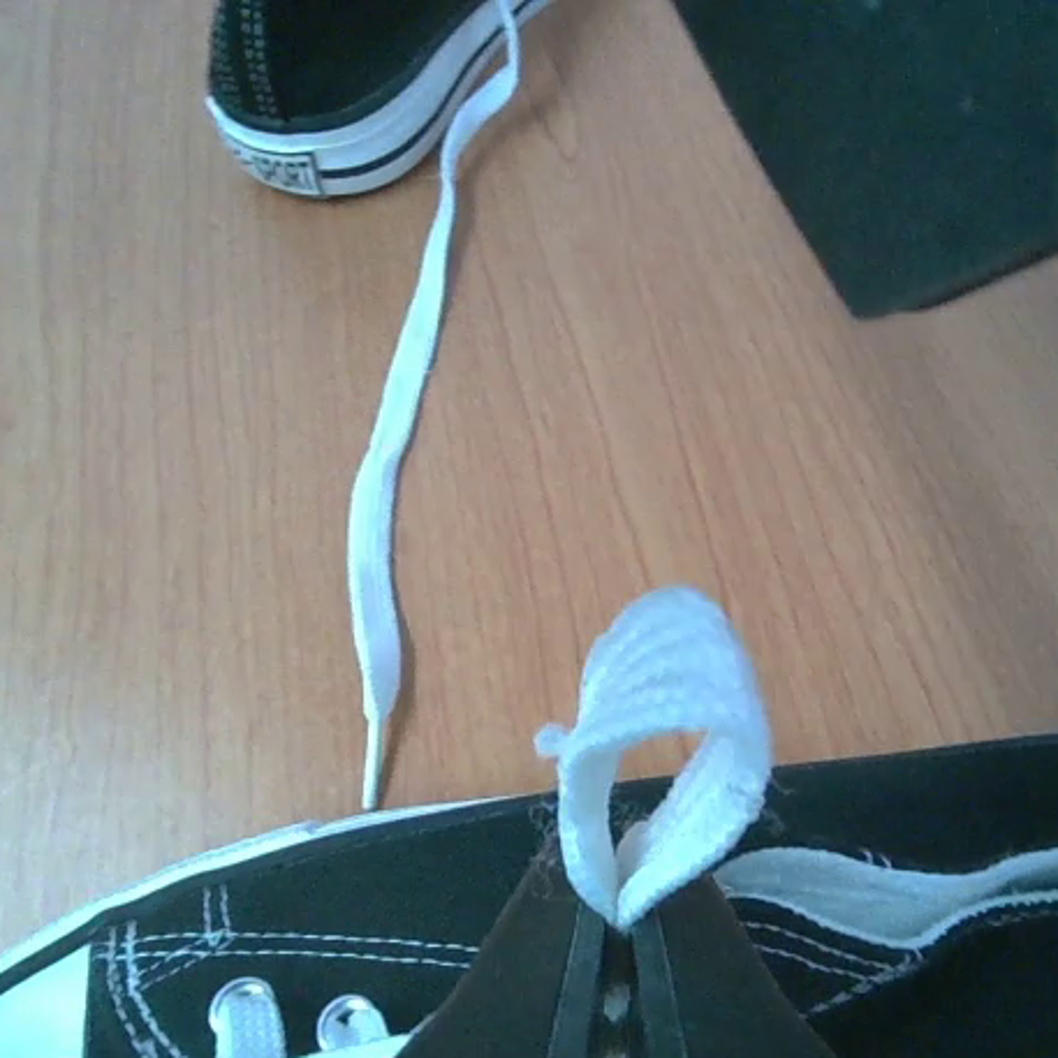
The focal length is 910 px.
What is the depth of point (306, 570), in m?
0.218
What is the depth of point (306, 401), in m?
0.243
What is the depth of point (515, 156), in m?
0.294
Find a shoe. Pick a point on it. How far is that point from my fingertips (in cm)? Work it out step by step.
Where the fingertips would meet: pixel (615, 875), depth: about 9.5 cm
Shoe: pixel (334, 93), depth: about 25.6 cm
Forward = object depth - fingertip depth = 25.6 - 9.5 = 16.1 cm
Right of the fingertips: about -7.8 cm
Down from the fingertips: about -16.5 cm
Distance = sqrt(forward^2 + right^2 + down^2) = sqrt(16.1^2 + (-7.8)^2 + (-16.5)^2) = 24.3 cm
